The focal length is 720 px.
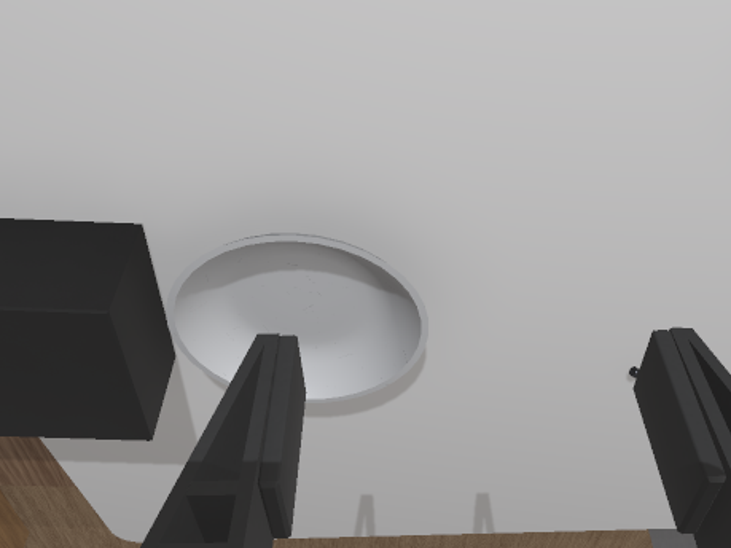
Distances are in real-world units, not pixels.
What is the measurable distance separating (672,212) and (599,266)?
0.036 meters

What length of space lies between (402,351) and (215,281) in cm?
8.1

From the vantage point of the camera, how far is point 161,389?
31.0cm

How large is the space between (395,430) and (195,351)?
12.2 cm

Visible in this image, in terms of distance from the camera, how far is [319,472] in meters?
0.406

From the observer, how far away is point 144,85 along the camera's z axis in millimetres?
229

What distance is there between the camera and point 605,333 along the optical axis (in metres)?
0.311

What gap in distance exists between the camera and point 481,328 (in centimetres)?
31.2

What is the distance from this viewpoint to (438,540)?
2.465 metres

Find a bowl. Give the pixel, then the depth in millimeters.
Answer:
(308, 300), 295 millimeters

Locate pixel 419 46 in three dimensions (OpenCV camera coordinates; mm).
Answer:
(17, -69, 215)

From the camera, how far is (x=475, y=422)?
14.39 inches

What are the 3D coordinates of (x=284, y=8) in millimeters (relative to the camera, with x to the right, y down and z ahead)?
(-24, -78, 208)

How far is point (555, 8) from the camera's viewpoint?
0.670 ft
